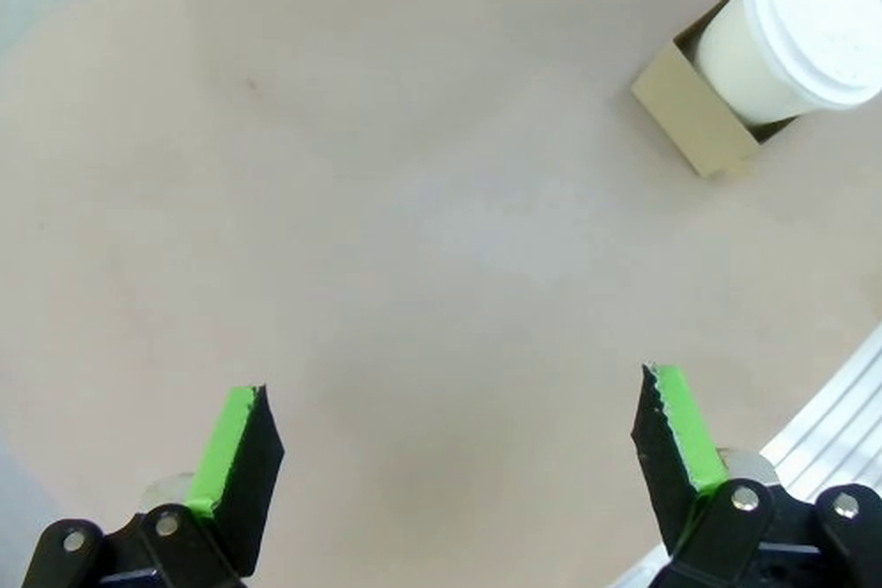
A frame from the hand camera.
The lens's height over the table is 42.4cm.
